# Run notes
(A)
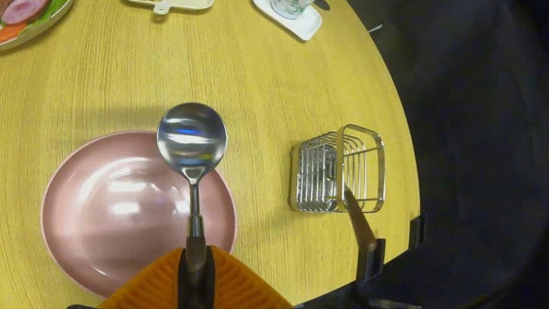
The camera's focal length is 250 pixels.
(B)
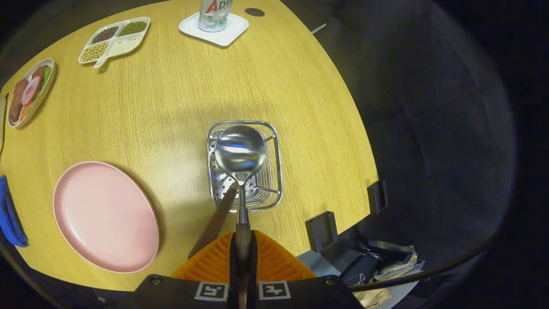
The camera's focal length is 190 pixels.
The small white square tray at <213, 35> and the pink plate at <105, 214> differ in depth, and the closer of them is the pink plate.
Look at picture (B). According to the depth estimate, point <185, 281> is 0.06 m from the camera.
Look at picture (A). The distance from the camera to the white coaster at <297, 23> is 0.40 m.
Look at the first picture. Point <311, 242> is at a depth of 0.31 m.
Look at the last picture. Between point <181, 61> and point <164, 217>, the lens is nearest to point <164, 217>.
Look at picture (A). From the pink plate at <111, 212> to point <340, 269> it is 0.31 m.
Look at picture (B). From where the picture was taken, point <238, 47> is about 0.32 m away.
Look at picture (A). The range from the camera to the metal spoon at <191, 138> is 0.15 m.
